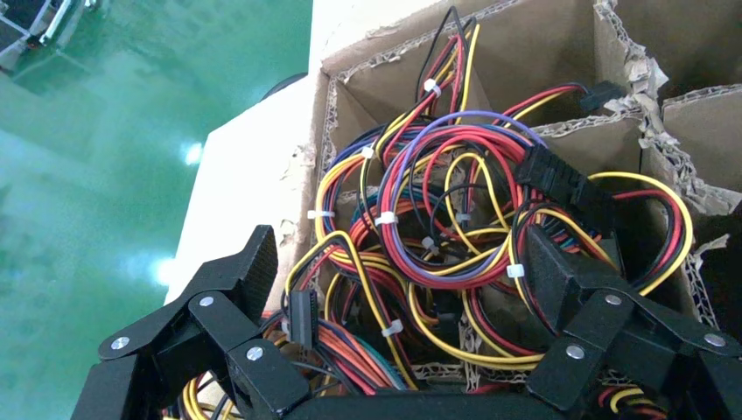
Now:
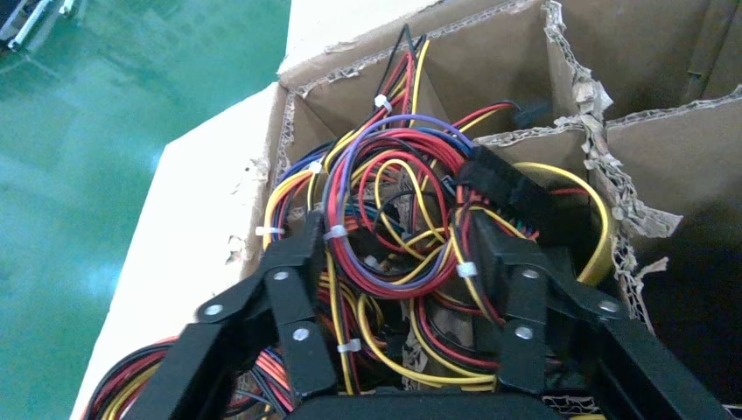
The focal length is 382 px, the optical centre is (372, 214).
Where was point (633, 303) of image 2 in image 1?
[693, 279]
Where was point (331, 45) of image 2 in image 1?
[372, 30]
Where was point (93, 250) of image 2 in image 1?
[128, 236]
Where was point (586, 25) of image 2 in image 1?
[638, 0]
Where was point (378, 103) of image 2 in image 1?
[427, 88]
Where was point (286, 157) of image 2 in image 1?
[331, 142]
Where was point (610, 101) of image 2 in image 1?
[665, 78]
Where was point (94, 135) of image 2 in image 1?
[124, 125]
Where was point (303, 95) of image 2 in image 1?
[344, 81]
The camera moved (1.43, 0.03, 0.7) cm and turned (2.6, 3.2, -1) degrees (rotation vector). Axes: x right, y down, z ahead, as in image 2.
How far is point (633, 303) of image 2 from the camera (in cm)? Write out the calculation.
Match in image 1: (693, 279)
Lens distortion: small
Without the rotation = (693, 279) rotated by (-2.6, -3.2, 1) degrees = (660, 299)
Shift in x = 660 − 633 = 27 px
Pixels from centre = 660 − 372 = 288 px
Depth = (focal length × move right − pixels from centre × move ahead) / shift = (382 × 1.43 − 288 × 0.7) / 27 = (546.26 − 201.6) / 27 = 344.66 / 27 = 12.8 cm
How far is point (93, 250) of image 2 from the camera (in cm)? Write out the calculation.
Match in image 1: (128, 236)
Lens distortion: small
Without the rotation = (128, 236) rotated by (-2.6, -3.2, 1) degrees = (95, 250)
Shift in x = 95 − 93 = 2 px, too small to triangulate
Estimated depth ≈ 191.3 cm
